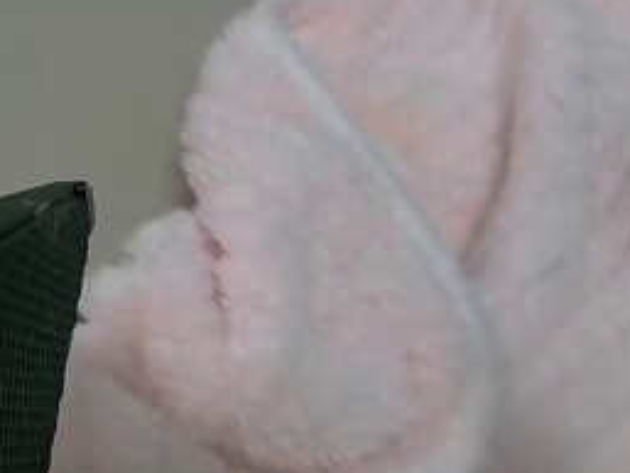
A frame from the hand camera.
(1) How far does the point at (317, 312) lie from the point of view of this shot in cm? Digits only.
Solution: 18.0
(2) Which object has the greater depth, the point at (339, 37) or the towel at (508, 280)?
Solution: point at (339, 37)
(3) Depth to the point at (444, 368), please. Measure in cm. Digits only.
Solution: 17.6
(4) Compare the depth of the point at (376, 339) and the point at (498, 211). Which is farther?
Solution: point at (498, 211)
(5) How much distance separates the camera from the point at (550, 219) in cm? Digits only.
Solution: 21.3
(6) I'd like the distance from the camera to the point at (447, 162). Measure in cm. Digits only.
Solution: 22.3
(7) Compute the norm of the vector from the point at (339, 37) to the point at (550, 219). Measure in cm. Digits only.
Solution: 8.5
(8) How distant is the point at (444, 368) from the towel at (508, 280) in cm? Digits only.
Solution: 2.9
